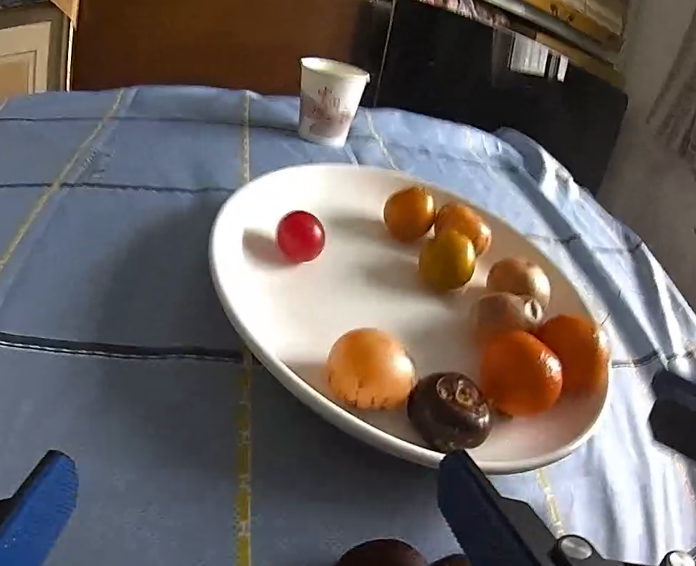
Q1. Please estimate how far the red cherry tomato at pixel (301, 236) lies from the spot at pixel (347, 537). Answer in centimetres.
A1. 16.6 cm

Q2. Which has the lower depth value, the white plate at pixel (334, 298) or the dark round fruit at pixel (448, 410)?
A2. The dark round fruit

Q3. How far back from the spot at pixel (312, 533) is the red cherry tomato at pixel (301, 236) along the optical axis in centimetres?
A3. 10.3 cm

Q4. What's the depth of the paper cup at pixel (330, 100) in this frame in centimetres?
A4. 42.9 cm

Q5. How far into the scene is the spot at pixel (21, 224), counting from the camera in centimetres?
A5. 24.5 cm

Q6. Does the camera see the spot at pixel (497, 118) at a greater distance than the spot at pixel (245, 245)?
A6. Yes

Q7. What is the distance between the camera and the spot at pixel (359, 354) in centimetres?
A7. 18.8 cm

